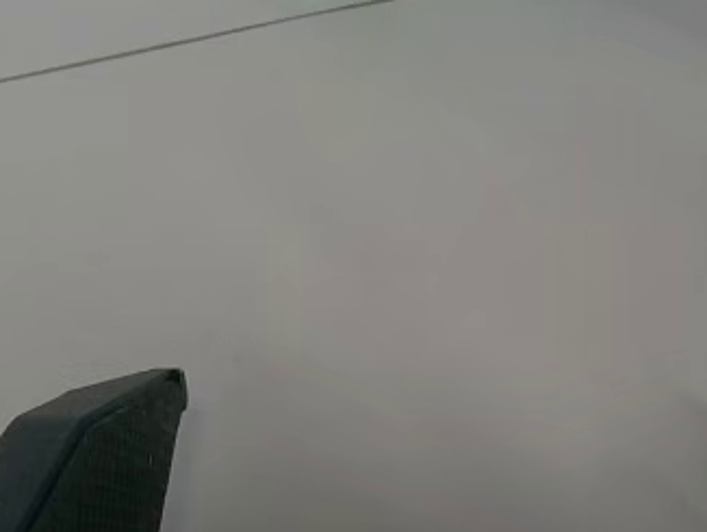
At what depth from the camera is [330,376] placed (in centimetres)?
12.1

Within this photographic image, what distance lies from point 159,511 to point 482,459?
44 millimetres

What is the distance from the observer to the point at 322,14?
0.723 feet

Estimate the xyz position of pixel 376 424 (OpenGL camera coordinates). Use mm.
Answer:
(3, -21, -115)

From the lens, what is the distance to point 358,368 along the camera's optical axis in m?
0.122

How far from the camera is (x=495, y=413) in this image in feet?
0.382

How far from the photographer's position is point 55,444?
72 mm

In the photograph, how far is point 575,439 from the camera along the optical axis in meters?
0.113

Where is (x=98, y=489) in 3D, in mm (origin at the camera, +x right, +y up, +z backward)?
(-23, -20, -76)

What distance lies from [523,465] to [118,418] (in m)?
0.054

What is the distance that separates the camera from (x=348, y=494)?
10.6 cm

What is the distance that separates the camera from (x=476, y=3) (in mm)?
228

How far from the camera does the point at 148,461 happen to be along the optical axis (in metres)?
0.088

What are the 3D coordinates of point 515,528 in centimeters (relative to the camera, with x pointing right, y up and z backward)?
(2.0, -3.3, -10.3)
